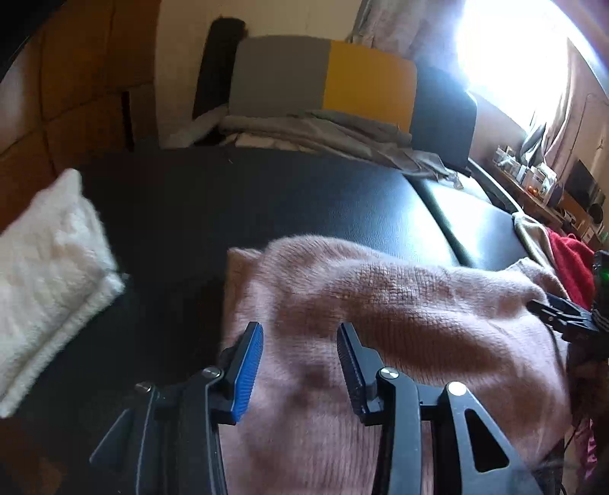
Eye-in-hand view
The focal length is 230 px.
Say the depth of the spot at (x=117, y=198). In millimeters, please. 269
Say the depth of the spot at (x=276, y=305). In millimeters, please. 144
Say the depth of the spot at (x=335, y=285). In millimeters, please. 149
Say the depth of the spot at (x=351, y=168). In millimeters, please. 411
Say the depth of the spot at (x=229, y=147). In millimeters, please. 420
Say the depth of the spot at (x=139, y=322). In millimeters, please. 156
